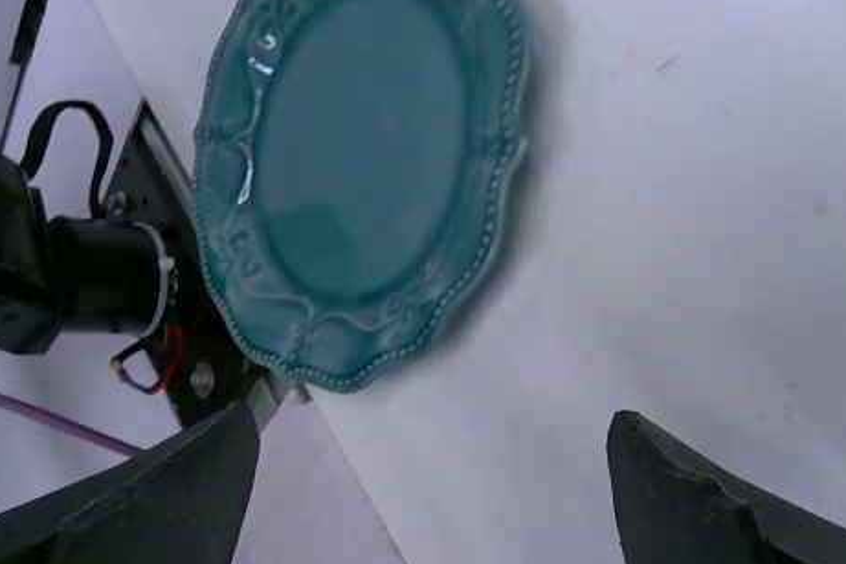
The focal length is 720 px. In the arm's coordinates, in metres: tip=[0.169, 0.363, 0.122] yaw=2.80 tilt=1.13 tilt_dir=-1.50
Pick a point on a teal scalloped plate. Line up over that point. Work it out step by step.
Teal scalloped plate: at (360, 142)
Where the gripper would land: (647, 422)
Offset right in the picture ≈ -0.124 m
Offset up in the picture ≈ 0.116 m
Picture right, in the arm's axes = (cos(yaw), sin(yaw)) = (cos(2.80), sin(2.80)) = (-0.942, 0.335)
Picture up, in the arm's axes = (-sin(yaw), cos(yaw)) = (-0.335, -0.942)
Move = offset right × picture right + offset up × picture up = -0.124 × (-0.942, 0.335) + 0.116 × (-0.335, -0.942) = (0.078, -0.151) m
Goal = tip + move = (0.169, 0.363) + (0.078, -0.151) = (0.247, 0.212) m
Distance to move = √(0.078² + (-0.151)²) = 0.170 m
Lined up to begin with (within 0.02 m)? 0.170 ≥ 0.02, so no
